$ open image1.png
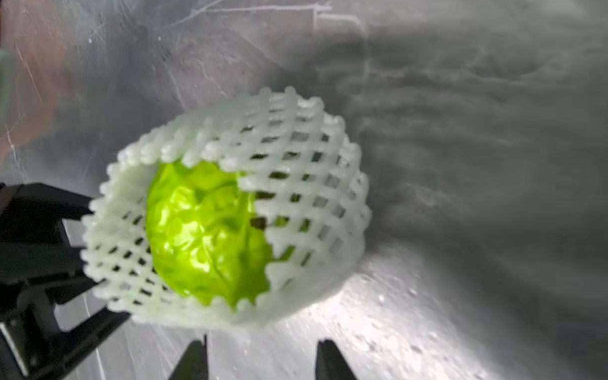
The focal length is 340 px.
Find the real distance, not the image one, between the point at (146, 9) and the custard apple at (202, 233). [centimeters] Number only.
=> 20.3
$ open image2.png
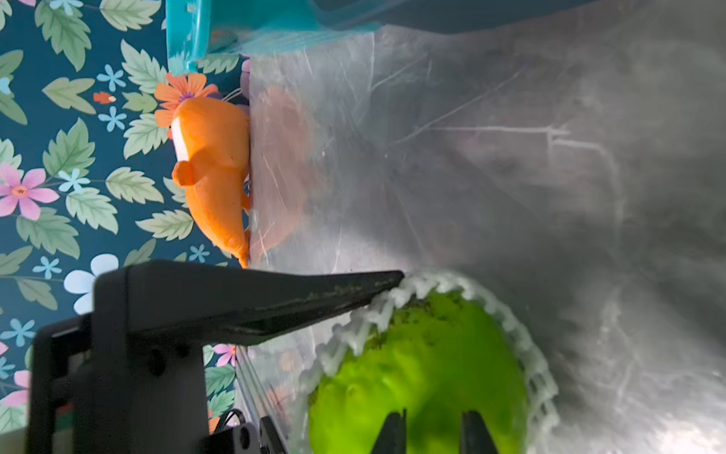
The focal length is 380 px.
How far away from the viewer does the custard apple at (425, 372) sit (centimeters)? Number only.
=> 11.5
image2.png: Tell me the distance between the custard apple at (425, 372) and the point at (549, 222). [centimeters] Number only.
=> 7.1
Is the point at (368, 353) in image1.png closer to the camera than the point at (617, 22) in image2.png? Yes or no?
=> No.
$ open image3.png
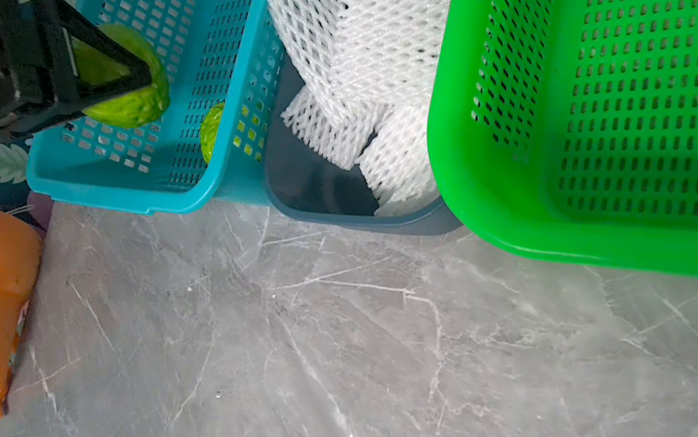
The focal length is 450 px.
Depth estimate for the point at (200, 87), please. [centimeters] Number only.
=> 52.1
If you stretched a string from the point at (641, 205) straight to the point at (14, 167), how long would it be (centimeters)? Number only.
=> 76.2
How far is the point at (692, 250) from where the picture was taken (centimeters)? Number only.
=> 15.3
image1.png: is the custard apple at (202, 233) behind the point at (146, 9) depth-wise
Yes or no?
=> No.
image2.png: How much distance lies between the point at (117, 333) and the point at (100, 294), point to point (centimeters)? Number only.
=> 1.2
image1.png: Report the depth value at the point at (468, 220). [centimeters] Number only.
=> 12.9
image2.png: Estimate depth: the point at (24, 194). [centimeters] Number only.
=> 57.7
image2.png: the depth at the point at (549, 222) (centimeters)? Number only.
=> 13.8
